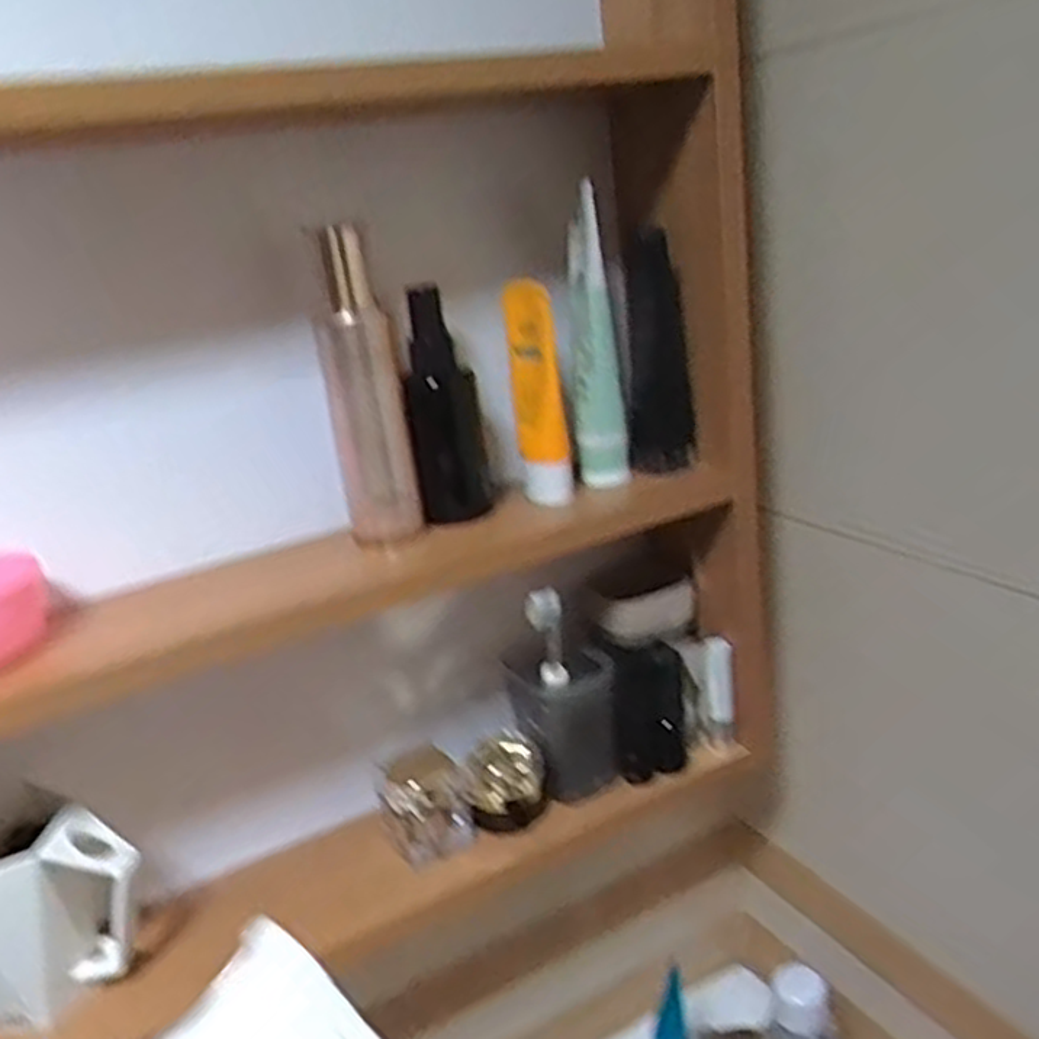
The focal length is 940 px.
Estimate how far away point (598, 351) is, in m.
0.544
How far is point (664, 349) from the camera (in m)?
0.558
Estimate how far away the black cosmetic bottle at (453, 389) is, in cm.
53.2
